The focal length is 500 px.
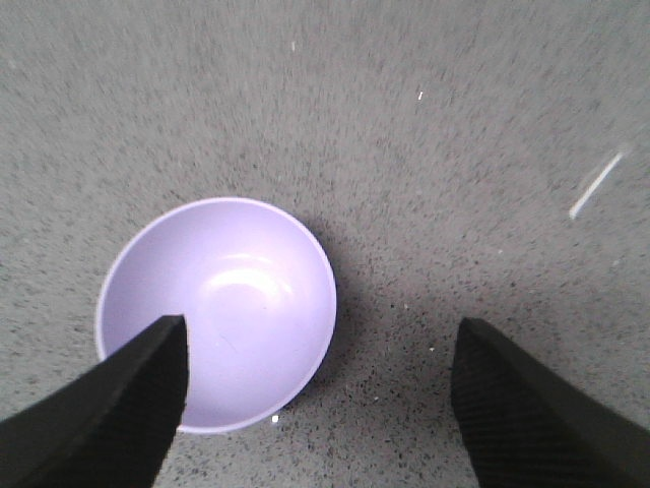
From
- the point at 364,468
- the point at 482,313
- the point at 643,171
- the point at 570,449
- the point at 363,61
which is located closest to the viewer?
the point at 570,449

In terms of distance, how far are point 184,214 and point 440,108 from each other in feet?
0.746

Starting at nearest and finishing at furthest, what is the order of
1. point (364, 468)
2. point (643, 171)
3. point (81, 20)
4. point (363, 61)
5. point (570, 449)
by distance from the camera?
point (570, 449), point (364, 468), point (643, 171), point (363, 61), point (81, 20)

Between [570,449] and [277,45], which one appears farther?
[277,45]

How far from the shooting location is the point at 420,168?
1.278 ft

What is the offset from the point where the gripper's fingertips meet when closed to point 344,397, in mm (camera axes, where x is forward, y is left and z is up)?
(197, -13, -75)

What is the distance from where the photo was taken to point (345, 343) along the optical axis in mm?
332

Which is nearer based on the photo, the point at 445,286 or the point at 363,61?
the point at 445,286

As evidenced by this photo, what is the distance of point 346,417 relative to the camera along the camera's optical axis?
1.026 ft

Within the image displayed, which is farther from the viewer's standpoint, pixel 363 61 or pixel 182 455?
pixel 363 61

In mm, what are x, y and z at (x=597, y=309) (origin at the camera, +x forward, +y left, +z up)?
(340, -183, -54)

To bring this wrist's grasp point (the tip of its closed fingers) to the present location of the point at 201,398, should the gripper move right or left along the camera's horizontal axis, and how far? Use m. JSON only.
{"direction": "left", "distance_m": 0.069}

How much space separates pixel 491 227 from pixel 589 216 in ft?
0.238

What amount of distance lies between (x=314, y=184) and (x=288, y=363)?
0.473 feet

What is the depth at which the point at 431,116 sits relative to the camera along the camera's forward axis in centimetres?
41.1

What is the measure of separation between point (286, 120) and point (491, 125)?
164 mm

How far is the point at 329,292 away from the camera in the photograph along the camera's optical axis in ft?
0.918

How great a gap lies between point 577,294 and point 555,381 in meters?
0.288

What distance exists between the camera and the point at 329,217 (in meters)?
0.371

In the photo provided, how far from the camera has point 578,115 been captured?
16.09 inches

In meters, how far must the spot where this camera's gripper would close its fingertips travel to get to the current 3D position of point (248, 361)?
0.205

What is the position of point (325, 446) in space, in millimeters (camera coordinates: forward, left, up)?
(306, -1, -131)

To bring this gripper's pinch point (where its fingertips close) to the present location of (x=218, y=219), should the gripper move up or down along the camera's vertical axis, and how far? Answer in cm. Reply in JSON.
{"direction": "up", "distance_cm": 3.6}

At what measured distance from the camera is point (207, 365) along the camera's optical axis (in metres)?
0.312

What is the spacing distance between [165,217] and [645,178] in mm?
348

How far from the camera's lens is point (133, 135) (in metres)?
0.405

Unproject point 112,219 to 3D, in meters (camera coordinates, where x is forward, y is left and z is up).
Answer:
(0.373, 0.155, 0.007)
